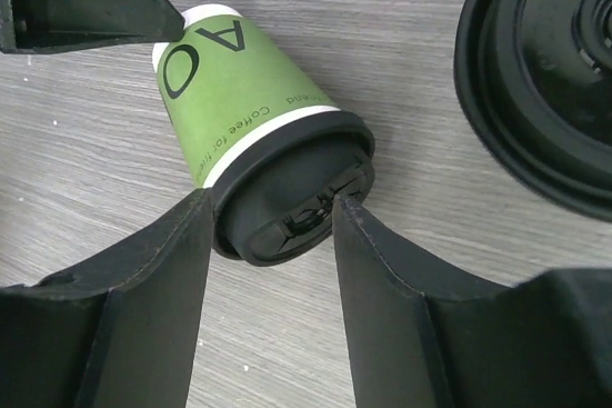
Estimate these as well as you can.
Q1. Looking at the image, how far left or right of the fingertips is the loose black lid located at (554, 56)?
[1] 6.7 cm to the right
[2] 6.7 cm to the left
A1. [1] 6.7 cm to the right

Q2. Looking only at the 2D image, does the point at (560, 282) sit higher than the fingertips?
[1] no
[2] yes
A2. [1] no

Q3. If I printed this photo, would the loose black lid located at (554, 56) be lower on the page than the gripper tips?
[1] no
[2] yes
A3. [1] no

